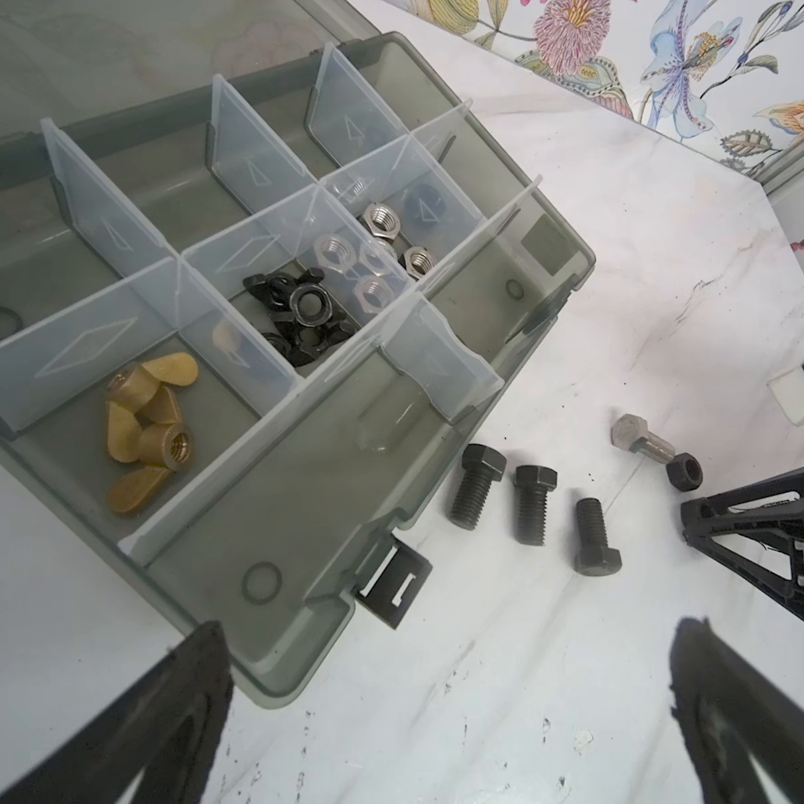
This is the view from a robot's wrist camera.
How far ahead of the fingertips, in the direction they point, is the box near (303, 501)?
106 millimeters ahead.
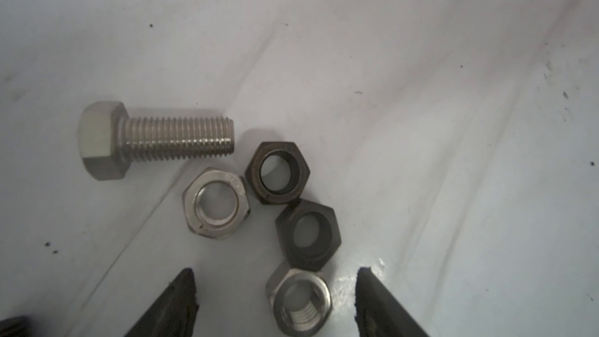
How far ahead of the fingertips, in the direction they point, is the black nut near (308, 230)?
19 millimeters ahead.
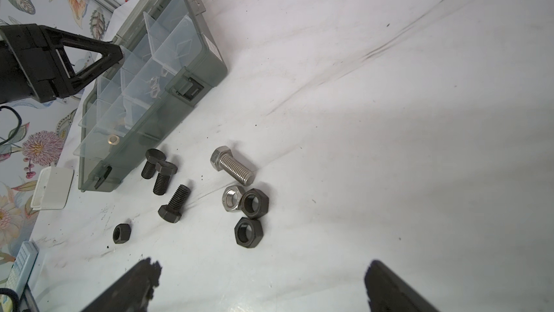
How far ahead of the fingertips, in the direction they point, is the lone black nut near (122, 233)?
168 millimeters ahead.
